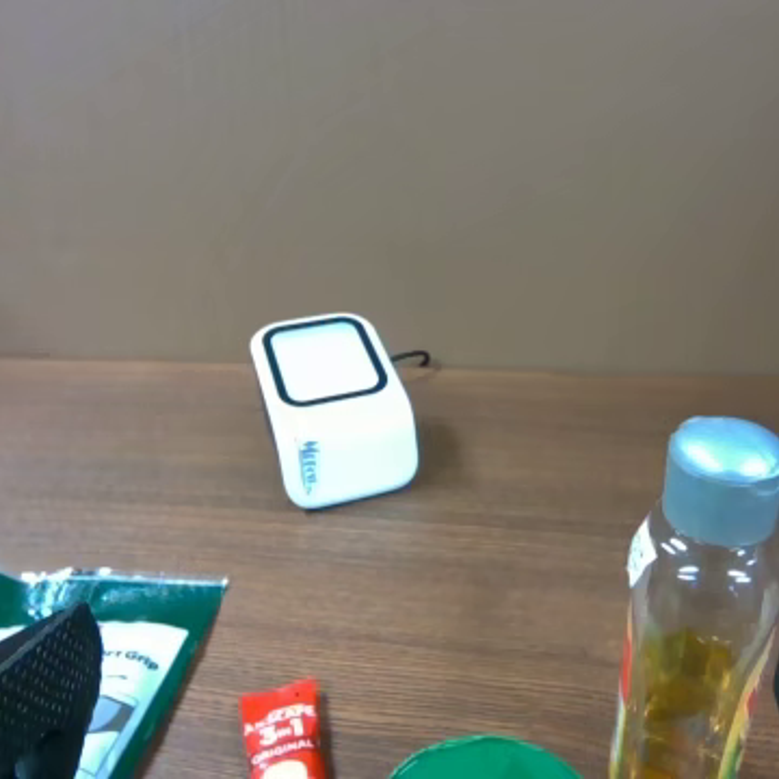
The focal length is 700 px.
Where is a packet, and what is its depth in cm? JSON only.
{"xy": [280, 715], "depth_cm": 29.4}
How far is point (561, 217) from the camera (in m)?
0.573
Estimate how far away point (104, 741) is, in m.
0.278
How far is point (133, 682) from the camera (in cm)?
30.7
